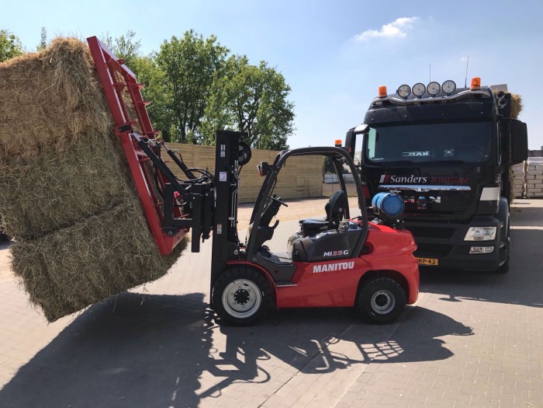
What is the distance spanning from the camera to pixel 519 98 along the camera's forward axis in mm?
12844

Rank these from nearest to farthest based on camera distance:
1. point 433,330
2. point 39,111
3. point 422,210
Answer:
point 39,111 < point 433,330 < point 422,210

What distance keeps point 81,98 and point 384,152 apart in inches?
195

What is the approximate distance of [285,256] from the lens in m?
5.31

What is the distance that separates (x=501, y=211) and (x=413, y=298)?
9.57ft

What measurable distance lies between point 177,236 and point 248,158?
1.33 metres

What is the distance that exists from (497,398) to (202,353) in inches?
106

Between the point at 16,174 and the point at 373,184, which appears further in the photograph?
the point at 373,184

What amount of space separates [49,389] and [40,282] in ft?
3.40

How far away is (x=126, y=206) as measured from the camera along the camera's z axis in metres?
4.36

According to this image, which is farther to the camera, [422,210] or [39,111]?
[422,210]

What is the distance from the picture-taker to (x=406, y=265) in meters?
5.07

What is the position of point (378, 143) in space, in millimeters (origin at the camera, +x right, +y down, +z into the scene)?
(1897, -1069, 7266)

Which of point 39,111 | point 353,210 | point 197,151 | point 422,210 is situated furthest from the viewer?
point 197,151

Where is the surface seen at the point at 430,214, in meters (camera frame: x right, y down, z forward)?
(2.59, 0.18, 6.72)

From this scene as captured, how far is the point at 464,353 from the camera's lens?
414 centimetres

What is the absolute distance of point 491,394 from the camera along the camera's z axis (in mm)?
3348

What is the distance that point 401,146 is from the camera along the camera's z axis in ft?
23.1

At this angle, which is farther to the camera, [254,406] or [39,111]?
[39,111]

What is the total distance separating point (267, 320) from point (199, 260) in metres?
4.17

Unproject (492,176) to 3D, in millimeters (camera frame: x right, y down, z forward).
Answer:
(3420, -421, 6375)

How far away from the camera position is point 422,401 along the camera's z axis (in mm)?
3268

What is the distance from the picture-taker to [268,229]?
505 centimetres
